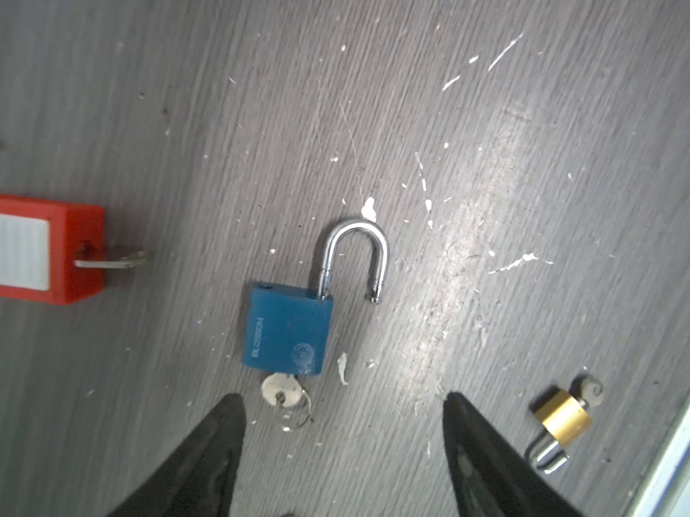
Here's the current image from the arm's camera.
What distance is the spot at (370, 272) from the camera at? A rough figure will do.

142 mm

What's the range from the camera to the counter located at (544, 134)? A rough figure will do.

135 mm

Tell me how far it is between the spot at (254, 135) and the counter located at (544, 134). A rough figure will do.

135 mm

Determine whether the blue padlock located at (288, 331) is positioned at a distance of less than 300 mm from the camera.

yes

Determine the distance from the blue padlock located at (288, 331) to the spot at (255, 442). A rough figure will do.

68 mm

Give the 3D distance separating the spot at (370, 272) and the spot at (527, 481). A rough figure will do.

91 mm

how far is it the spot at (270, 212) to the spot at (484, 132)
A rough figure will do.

106 mm

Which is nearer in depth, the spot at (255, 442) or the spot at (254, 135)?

the spot at (254, 135)

